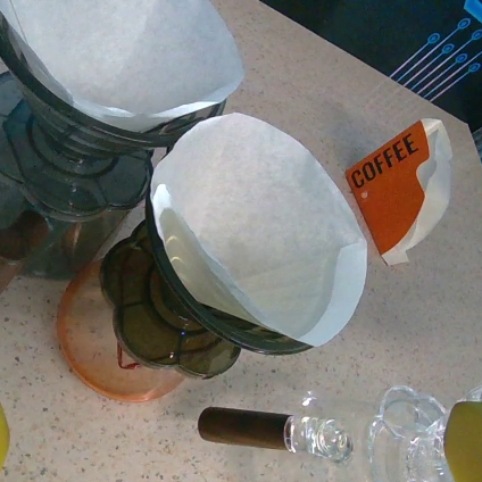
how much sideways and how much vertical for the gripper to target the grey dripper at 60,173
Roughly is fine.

left by 9 centimeters, then up by 1 centimeter

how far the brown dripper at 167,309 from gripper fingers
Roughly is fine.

15 centimeters

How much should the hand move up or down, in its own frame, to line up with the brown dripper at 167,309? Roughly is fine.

down by 6 centimeters

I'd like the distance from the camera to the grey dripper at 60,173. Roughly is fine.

23 centimeters

